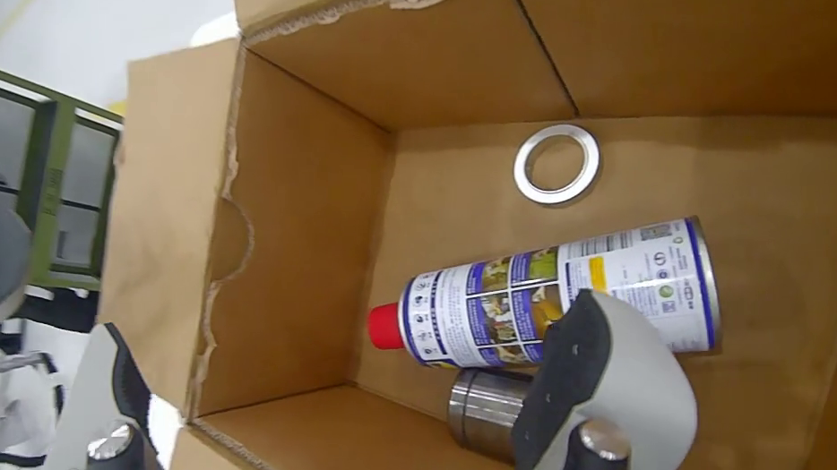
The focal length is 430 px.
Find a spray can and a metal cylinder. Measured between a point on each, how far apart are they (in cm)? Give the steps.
Spray can: at (560, 293), depth ≈ 21.5 cm
Metal cylinder: at (489, 407), depth ≈ 25.3 cm
Difference in the image plane ≈ 7.3 cm
Depth difference = 25.3 - 21.5 = 3.8 cm
Distance = √(difference in the image plane² + depth difference²) = √(7.3² + 3.8²) = 8.2 cm
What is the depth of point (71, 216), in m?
1.641
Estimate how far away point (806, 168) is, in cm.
19.8
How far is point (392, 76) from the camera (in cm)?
24.7
